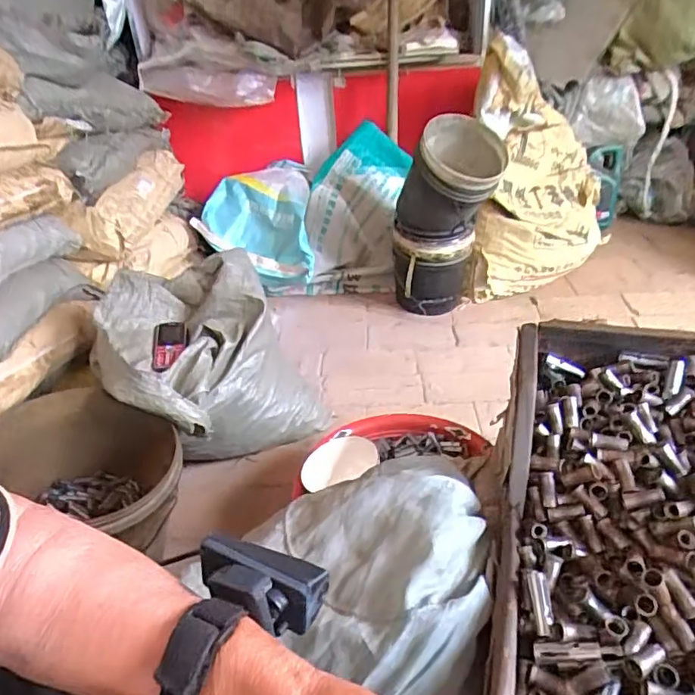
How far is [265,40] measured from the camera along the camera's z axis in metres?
1.394

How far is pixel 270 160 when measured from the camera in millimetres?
1755

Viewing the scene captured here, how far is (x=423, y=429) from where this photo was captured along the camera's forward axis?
0.993m

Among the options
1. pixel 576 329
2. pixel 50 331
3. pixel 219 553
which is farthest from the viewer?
pixel 50 331

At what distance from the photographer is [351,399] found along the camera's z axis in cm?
127.7

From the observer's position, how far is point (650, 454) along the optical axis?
0.382m

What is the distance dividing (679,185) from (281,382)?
6.085 ft

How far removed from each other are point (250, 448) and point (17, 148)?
2.209 ft

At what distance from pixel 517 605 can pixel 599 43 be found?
2405 millimetres

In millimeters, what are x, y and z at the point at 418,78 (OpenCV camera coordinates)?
(197, -751, 1518)

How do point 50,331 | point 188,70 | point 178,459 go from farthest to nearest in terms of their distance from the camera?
point 188,70
point 50,331
point 178,459

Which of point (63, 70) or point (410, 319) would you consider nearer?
point (63, 70)

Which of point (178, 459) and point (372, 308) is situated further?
point (372, 308)

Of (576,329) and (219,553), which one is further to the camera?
(576,329)

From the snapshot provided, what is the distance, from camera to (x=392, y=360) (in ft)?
4.623

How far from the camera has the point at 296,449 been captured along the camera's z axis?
1130mm

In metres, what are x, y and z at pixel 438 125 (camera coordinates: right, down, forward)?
(0.227, -0.554, 1.356)

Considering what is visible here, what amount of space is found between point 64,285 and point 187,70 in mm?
661

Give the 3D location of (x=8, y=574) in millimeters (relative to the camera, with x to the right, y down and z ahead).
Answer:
(-176, 118, 283)

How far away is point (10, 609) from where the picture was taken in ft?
0.919

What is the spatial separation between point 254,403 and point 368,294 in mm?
757

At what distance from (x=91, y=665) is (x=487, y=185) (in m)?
1.206

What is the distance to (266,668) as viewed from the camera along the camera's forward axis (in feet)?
0.799
